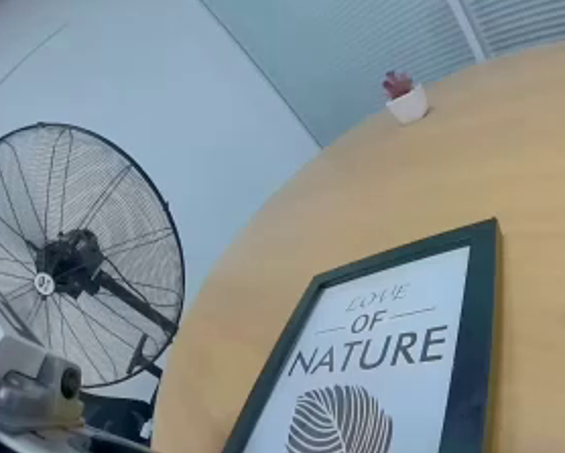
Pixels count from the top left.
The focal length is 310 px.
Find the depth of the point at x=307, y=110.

183.2cm

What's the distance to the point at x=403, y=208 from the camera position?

28.4cm

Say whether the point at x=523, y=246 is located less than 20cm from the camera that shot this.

Yes

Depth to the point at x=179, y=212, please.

179.1cm

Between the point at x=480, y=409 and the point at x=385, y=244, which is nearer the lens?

The point at x=480, y=409

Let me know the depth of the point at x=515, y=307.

11.8cm

